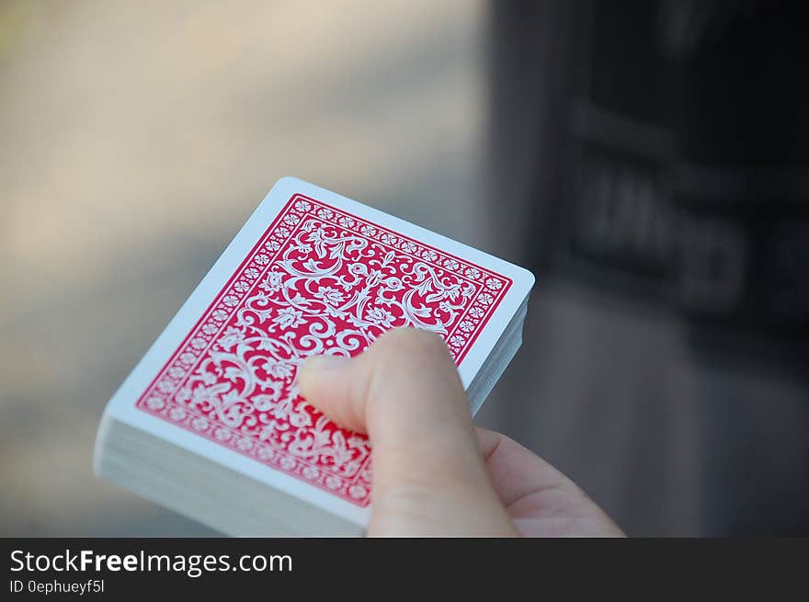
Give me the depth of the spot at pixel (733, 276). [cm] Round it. 50 centimeters
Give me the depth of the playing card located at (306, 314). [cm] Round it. 38 centimeters
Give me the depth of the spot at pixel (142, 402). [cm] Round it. 36 centimeters
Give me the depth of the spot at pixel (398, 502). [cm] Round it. 33 centimeters
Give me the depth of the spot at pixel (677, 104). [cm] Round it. 46 centimeters
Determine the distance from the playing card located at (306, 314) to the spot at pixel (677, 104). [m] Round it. 0.14 meters
